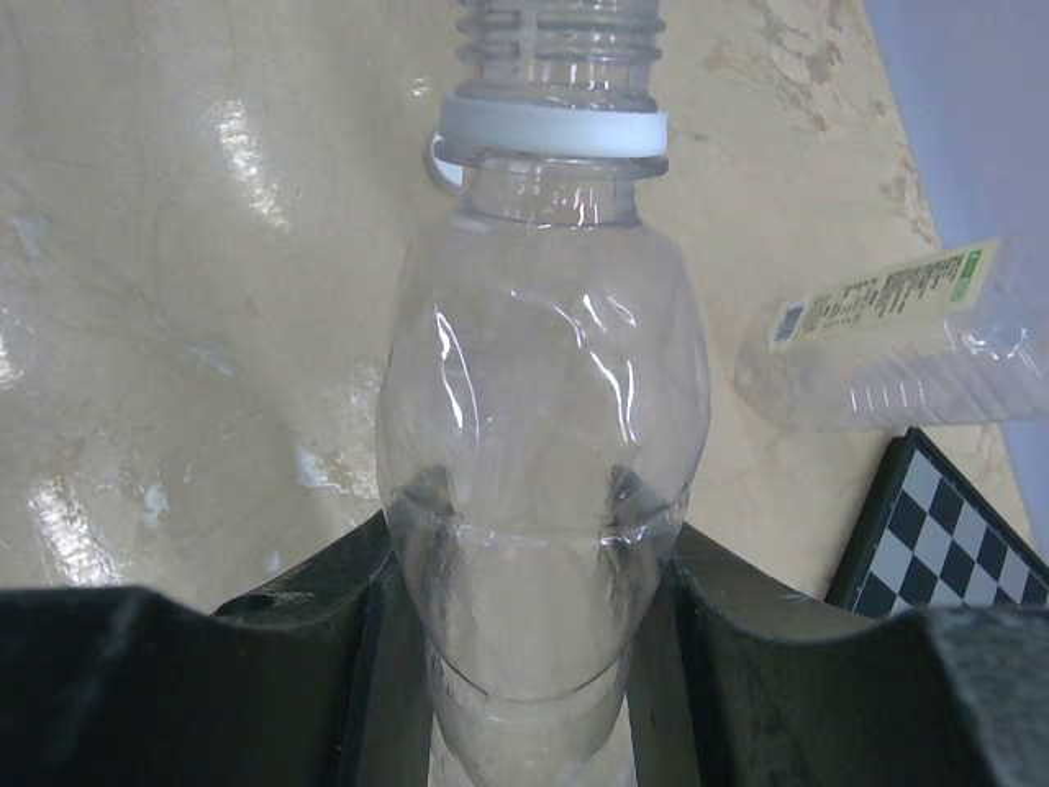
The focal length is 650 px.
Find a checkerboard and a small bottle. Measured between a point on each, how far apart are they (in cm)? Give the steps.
Checkerboard: pixel (930, 545), depth: about 49.4 cm
Small bottle: pixel (935, 340), depth: about 32.1 cm
Difference across the image: about 17.6 cm
Depth difference = 49.4 - 32.1 = 17.3 cm
Straight-line distance = sqrt(difference across the image^2 + depth difference^2) = sqrt(17.6^2 + 17.3^2) = 24.7 cm
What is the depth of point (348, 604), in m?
0.073
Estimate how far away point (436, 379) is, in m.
0.082
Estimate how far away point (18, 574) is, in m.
0.270
